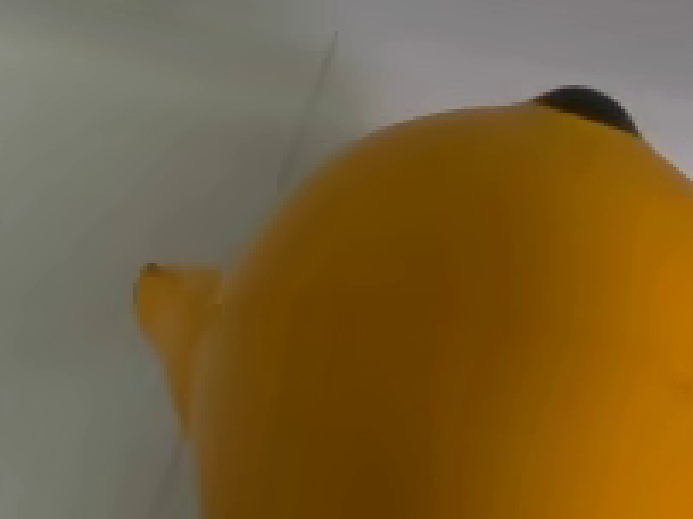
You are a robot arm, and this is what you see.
### I'm trying to figure out if point x=203, y=175 or the orange duck at pixel x=493, y=452 is closer to the camera. Which?
The closer one is the orange duck at pixel x=493, y=452.

### distance point x=158, y=148 and point x=203, y=175
In mm, please.
I get 12 millimetres.

### the camera and point x=165, y=469 more than 300 millimetres apart? (Y/N)
N

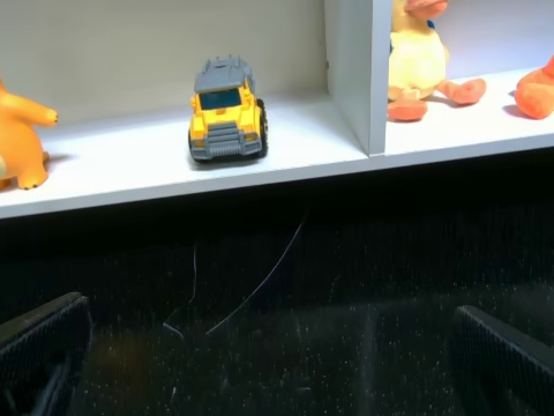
### I'm trying to figure out if the soft plush duck at pixel x=419, y=58 or point x=82, y=228 is closer to the camera. Which?
The closer one is the soft plush duck at pixel x=419, y=58.

### distance the soft plush duck at pixel x=419, y=58 and the yellow toy truck at pixel x=226, y=110
In mm, please.
I get 185 millimetres.

### the camera and the white shelf at pixel x=351, y=69 more than 200 millimetres apart? (Y/N)
Y

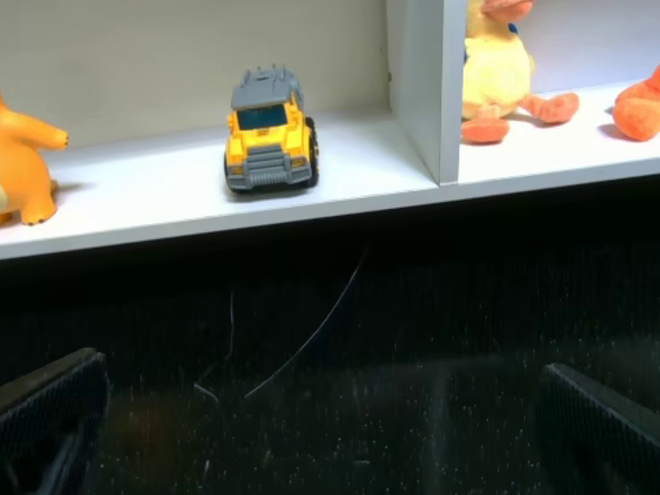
### I'm trying to figure out if the yellow duck plush at pixel x=506, y=76 or the yellow truck at pixel x=270, y=131 is closer to the camera. Which?
The closer one is the yellow truck.

### distance point x=233, y=399 and the yellow duck plush at pixel x=506, y=76
In mm, please.
I get 305 millimetres.

### the camera and point x=652, y=470 more than 40 millimetres apart? (Y/N)
Y

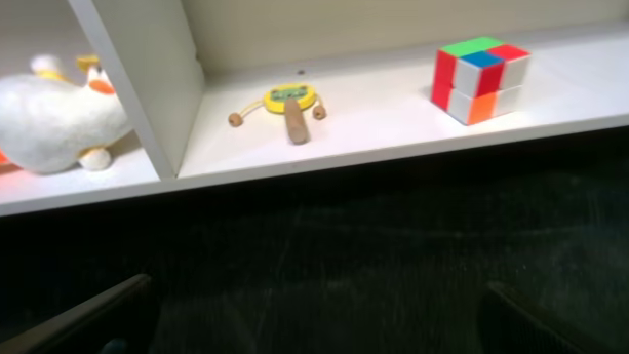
### I'm trying to figure out if point x=280, y=305 or the partition at pixel x=140, y=64 is closer to the camera. Which?
The closer one is the partition at pixel x=140, y=64.

### distance point x=11, y=335 and point x=200, y=322
In mm, please.
I get 158 millimetres.

### the camera and point x=200, y=322 more than 190 millimetres apart? (Y/N)
Y

